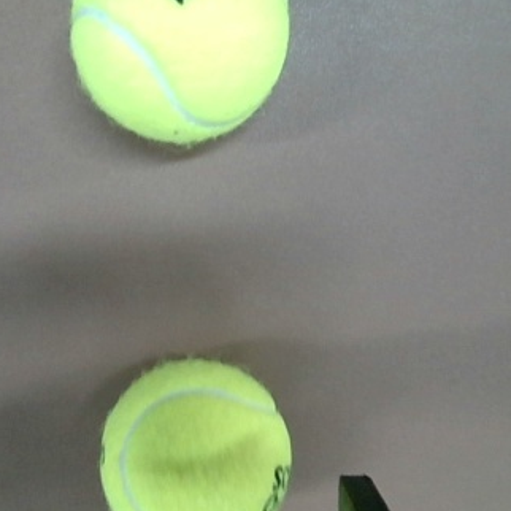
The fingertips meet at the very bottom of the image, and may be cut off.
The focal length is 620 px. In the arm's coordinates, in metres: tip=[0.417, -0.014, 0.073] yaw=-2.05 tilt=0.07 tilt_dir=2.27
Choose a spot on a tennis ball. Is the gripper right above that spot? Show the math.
Tennis ball: pixel (197, 441)
Going straight down, the gripper lands at: (165, 439)
Offset right in the picture ≈ 0.010 m
Offset up in the picture ≈ 0.000 m
Picture right, in the arm's axes = (cos(yaw), sin(yaw)) = (cos(-2.05), sin(-2.05)) = (-0.461, -0.887)
Picture up, in the arm's axes = (-sin(yaw), cos(yaw)) = (0.887, -0.461)
Move = offset right × picture right + offset up × picture up = 0.010 × (-0.461, -0.887) + 0.000 × (0.887, -0.461) = (-0.005, -0.009) m
Target = tip + move = (0.417, -0.014) + (-0.005, -0.009) = (0.412, -0.023) m
Distance to move = √((-0.005)² + (-0.009)²) = 0.010 m
Lined up (within 0.02 m)? 0.010 < 0.02, so yes
